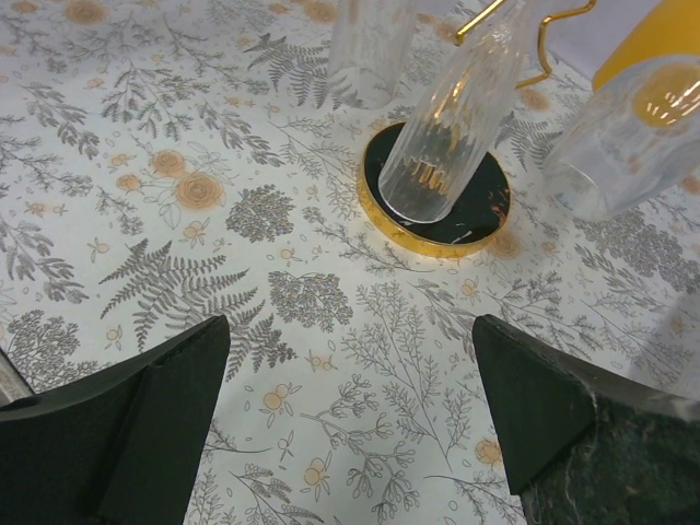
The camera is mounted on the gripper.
What is the depth separation between pixel (16, 296) and pixel (550, 342), the farther of the two?
(A) 3.0 in
(B) 1.7 in
(C) 1.0 in
Answer:
A
How far apart are pixel (400, 174) and pixel (260, 364) in real space, point to point?
(A) 4.6 in
(B) 6.7 in
(C) 14.5 in
(D) 9.9 in
Answer:
B
What's the depth of pixel (174, 205) in this frame?
(A) 6.8 in
(B) 14.4 in
Answer:
B
How far off is pixel (400, 174) from whoever took this picture?
(A) 33.7 in
(B) 11.1 in
(C) 19.3 in
Answer:
B
Estimate the camera's range to pixel (188, 256).
(A) 27.8 in
(B) 9.6 in
(C) 13.6 in
(D) 19.5 in
Answer:
C
